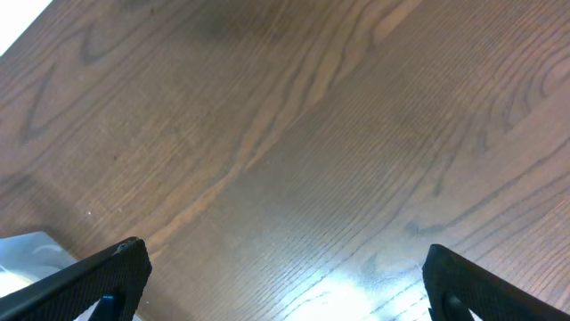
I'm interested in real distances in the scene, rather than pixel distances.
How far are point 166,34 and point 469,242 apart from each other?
45.5 centimetres

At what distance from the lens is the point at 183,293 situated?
37.0cm

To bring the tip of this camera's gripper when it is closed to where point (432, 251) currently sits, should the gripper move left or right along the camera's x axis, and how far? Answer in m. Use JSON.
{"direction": "right", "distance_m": 0.048}

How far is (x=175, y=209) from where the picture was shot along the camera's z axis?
0.371 metres

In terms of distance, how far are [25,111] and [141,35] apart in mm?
193

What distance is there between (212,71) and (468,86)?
12.27 inches

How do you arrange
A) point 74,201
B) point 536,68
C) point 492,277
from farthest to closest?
1. point 74,201
2. point 536,68
3. point 492,277

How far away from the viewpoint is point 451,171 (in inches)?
13.40

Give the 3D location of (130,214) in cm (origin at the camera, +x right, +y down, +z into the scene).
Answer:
(-19.9, 7.2, 37.7)

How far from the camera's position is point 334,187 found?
35.3 cm

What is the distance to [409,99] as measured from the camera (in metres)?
0.345

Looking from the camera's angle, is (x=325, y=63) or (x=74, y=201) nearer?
(x=325, y=63)

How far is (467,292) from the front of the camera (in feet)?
0.239

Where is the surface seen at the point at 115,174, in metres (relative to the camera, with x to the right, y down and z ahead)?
(-0.220, 0.020, 0.379)

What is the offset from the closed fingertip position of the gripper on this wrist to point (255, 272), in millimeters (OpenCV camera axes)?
(-34, 107, 267)

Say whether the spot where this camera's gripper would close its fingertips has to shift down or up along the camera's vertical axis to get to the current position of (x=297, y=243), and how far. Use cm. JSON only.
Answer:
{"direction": "down", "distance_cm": 6.9}

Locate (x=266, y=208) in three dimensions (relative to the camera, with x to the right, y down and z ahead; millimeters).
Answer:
(-19, 61, 360)

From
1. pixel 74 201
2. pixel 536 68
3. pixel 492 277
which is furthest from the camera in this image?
pixel 74 201

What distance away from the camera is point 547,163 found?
33.1cm

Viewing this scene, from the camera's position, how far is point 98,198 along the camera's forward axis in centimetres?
38.1

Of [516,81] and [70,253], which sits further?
[70,253]

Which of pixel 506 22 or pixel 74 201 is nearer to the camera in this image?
pixel 506 22

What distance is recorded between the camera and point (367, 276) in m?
0.349

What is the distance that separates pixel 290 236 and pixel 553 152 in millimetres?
321

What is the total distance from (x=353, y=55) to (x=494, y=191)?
0.232 metres

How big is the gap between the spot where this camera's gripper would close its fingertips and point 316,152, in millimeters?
267

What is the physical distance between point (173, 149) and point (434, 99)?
1.076 ft
